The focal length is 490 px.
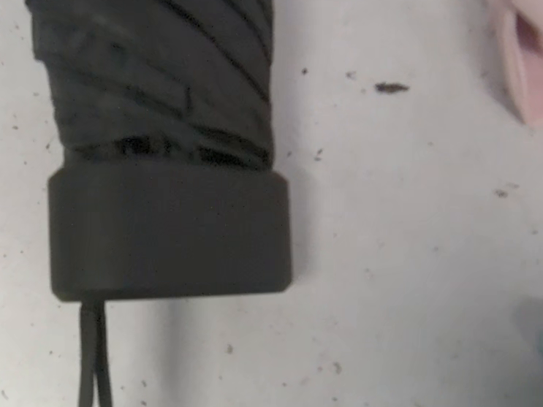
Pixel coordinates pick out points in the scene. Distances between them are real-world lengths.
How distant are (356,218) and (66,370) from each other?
7.8cm

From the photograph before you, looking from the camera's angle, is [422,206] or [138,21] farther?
[422,206]

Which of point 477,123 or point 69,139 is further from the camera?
point 477,123

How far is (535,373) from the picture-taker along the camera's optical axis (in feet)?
0.40

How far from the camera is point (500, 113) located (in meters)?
0.14

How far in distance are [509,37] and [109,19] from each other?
0.290 feet

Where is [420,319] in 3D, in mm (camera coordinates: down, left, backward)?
(25, -31, -122)

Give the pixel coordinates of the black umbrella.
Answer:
[150, 29]

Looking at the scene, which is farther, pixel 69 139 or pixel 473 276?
pixel 473 276

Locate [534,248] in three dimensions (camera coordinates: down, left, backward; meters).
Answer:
(0.010, -0.053, -0.128)

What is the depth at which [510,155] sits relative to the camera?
134 mm

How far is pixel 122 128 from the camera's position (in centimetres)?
8.9

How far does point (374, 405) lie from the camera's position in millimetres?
116

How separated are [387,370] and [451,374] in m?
0.01

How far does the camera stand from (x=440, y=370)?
4.71 inches

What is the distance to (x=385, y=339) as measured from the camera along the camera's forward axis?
0.12 m

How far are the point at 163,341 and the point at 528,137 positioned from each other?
92 millimetres

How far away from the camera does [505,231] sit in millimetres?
129
